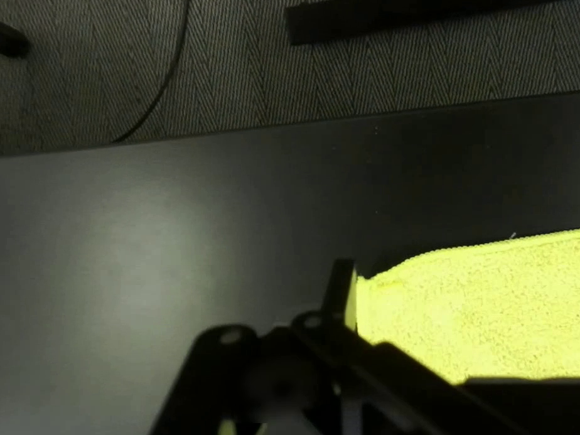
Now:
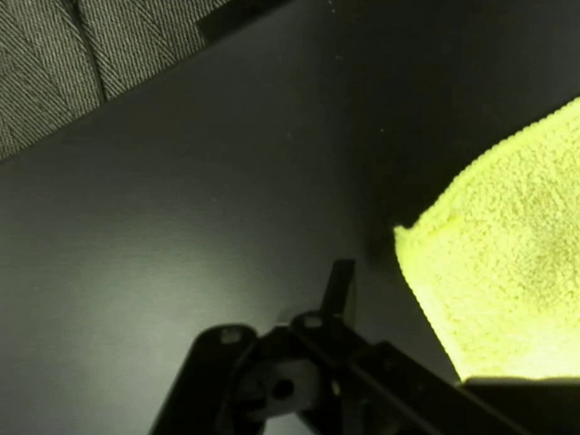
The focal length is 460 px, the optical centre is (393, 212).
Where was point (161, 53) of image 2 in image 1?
[241, 21]
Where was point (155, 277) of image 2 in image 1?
[205, 246]
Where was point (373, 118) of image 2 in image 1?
[372, 206]
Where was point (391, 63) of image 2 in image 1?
[395, 180]
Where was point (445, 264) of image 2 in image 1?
[381, 307]
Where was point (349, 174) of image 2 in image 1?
[345, 232]
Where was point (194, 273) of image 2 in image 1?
[229, 253]
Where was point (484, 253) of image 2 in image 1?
[406, 310]
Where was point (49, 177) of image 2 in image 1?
[168, 163]
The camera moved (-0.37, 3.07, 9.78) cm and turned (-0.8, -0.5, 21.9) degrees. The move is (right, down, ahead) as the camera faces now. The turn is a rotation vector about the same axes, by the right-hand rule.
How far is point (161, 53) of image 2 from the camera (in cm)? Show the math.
Match in image 1: (241, 21)
Lens distortion: small
Without the rotation = (241, 21) rotated by (0.8, 0.5, -21.9) degrees = (183, 84)
Shift in y = 84 − 53 = 31 px
Pixels from centre = 84 − 212 = -128 px
Depth = (focal length × move down − pixels from centre × move ahead) ÷ shift = (460 × 3.07 − (-128) × 9.78) ÷ 31 = (1412.2 − (-1251.84)) ÷ 31 = 2664.04 ÷ 31 = 85.9 cm
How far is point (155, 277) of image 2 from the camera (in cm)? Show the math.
Match in image 1: (205, 246)
Lens distortion: small
Without the rotation = (205, 246) rotated by (0.8, 0.5, -21.9) degrees = (235, 306)
Shift in x = 235 − 155 = 80 px
Pixels from centre = 235 − 393 = -158 px
Depth = (focal length × move right − pixels from centre × move ahead) ÷ shift = (460 × (-0.37) − (-158) × 9.78) ÷ 80 = (-170.2 − (-1545.24)) ÷ 80 = 1375.04 ÷ 80 = 17.2 cm
